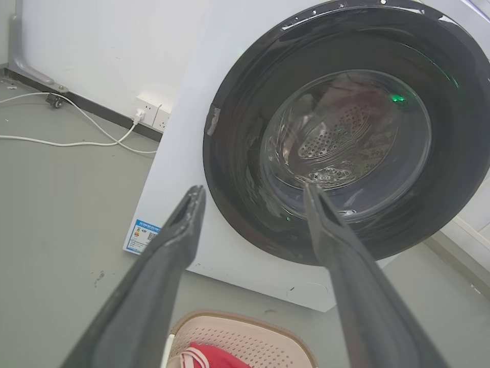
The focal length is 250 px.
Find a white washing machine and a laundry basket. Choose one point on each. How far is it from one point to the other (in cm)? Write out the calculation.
White washing machine: at (310, 69), depth ≈ 37.7 cm
Laundry basket: at (263, 344), depth ≈ 51.4 cm
Offset in the image plane ≈ 51.6 cm
Depth offset = 51.4 − 37.7 = 13.7 cm
Distance = √(offset in the image plane² + depth offset²) = √(51.6² + 13.7²) = 53.4 cm
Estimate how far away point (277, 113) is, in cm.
43.0
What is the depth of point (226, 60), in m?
0.38
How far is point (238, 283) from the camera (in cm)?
68.9
